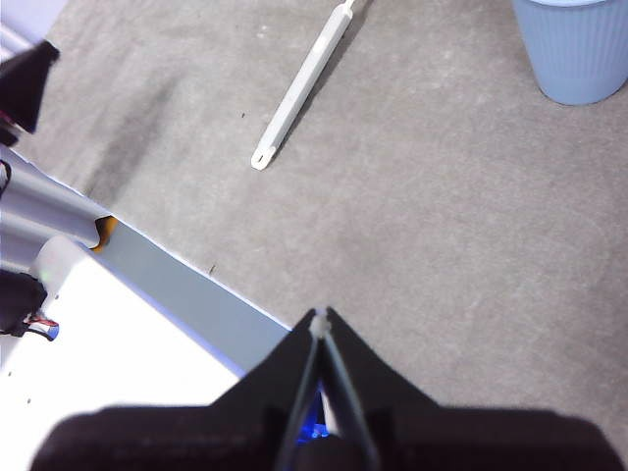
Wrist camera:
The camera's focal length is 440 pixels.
- farther target (point (377, 183), the cup brush at (299, 88)): the cup brush at (299, 88)
- depth reading for point (161, 355): 15.0 in
- point (336, 339) range from camera: 4.2 in
- lens-to-point (428, 76) distance: 14.0 in
